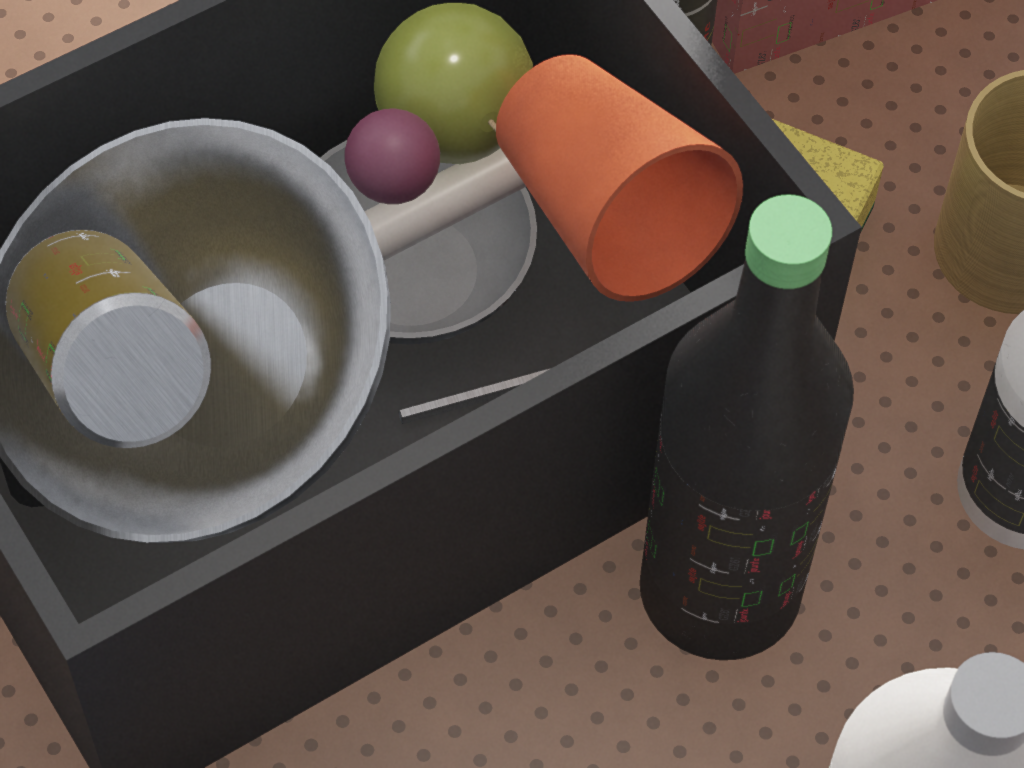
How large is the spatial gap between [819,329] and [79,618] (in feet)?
1.277

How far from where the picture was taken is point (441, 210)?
3.945 ft

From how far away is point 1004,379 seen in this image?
1129 mm

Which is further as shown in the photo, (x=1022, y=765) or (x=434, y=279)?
(x=434, y=279)

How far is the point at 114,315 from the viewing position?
3.431ft

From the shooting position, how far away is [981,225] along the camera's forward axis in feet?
4.051

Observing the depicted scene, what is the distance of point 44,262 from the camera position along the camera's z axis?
3.679 ft

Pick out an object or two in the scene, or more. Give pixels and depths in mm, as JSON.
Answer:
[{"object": "bowl", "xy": [257, 311], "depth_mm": 1172}]

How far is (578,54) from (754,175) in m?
0.154

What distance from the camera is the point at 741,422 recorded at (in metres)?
1.013

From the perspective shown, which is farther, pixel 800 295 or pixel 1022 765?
pixel 800 295

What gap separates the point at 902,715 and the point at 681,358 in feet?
0.673

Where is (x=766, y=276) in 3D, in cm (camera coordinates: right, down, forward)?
(9.3, -3.9, 94.9)

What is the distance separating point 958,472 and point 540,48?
299mm

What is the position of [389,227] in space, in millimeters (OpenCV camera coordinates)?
(-57, -73, 1200)

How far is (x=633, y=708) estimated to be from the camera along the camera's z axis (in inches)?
46.20

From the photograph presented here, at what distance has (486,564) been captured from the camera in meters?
1.157

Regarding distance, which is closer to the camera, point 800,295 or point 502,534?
point 800,295
